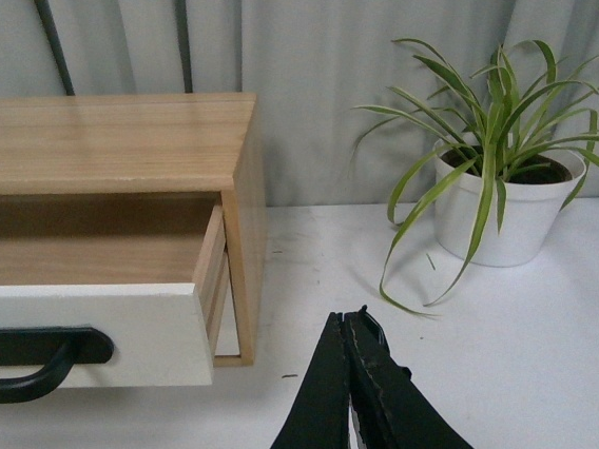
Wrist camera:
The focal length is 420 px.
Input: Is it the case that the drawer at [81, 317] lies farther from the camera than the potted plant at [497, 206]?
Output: Nope
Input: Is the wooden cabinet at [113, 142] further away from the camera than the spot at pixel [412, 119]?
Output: Nope
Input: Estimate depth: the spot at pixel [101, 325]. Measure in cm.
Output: Around 23.0cm.
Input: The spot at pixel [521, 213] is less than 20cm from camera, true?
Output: Nope
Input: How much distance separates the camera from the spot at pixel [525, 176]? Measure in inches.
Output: Estimated at 22.0in.
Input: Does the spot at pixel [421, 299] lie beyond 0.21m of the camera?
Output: Yep
